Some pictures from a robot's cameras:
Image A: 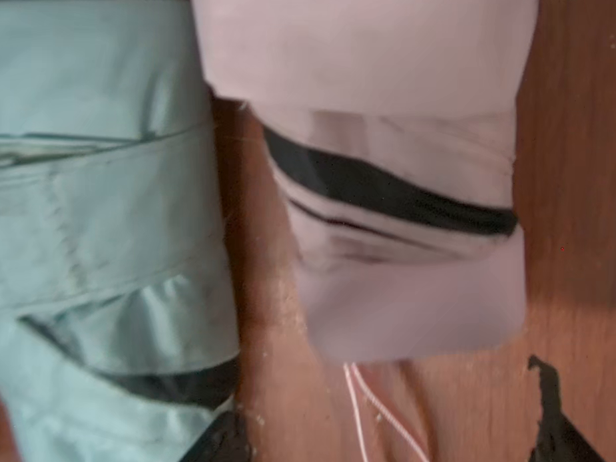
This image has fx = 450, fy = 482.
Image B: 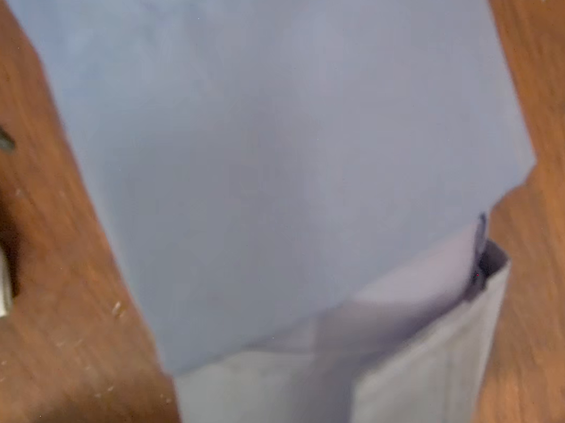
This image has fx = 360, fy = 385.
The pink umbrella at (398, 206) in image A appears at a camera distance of 3 inches.
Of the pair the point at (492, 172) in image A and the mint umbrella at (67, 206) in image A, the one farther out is the mint umbrella at (67, 206) in image A.
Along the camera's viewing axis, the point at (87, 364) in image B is 4 inches out.
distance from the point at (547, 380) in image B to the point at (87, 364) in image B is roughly 5 inches
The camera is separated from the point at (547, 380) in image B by 4 inches.
